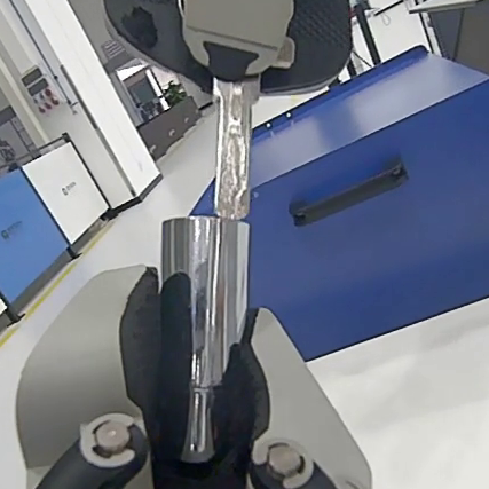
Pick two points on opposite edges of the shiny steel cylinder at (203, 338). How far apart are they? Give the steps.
Real size ≈ 4.9 cm
Opposite edges: (200, 461), (206, 217)
Apparent size = √((206 - 200)² + (461 - 217)²) = 244 px
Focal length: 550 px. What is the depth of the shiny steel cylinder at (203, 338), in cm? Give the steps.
Distance = focal length · real size / apparent size = 550 · 4.9 / 244 = 11.0 cm
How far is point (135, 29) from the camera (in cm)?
12.5
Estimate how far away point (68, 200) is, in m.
5.940
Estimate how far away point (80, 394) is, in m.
0.091
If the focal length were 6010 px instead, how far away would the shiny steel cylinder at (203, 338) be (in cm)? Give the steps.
Distance = focal length · real size / apparent size = 6010 · 4.9 / 244 = 120.7 cm
